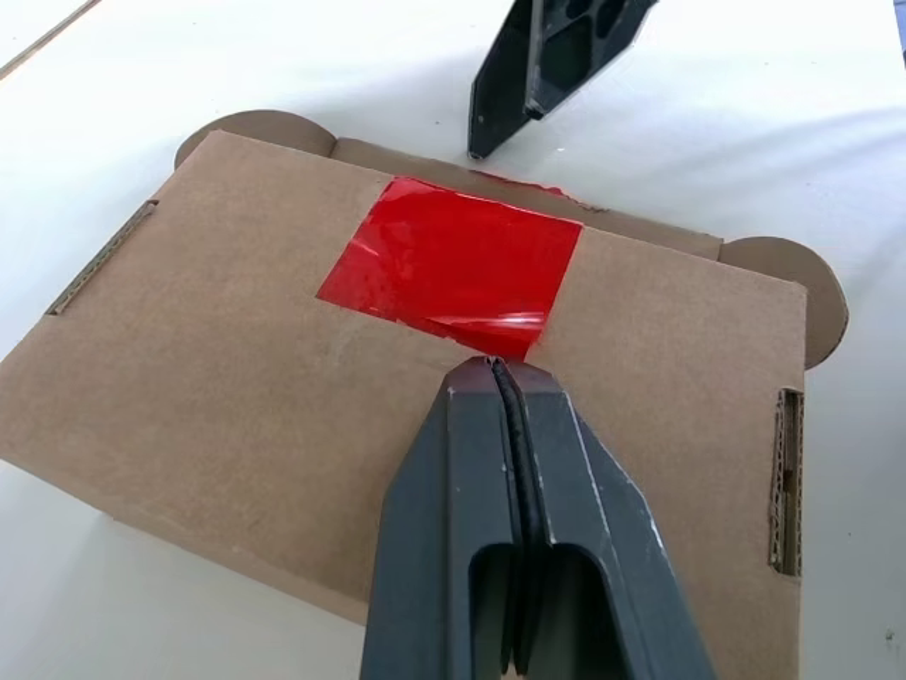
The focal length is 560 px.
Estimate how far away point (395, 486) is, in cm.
6.9
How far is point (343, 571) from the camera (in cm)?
8.3
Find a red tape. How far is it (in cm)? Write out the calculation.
Location: (445, 262)
Opposite edges: (357, 231), (555, 295)
Apparent size = √((555 − 357)² + (295 − 231)²) = 208 px
True size ≈ 4.6 cm
Distance = focal length × true size ÷ apparent size = 560 × 4.6 ÷ 208 = 12.4 cm
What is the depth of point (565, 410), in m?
0.076
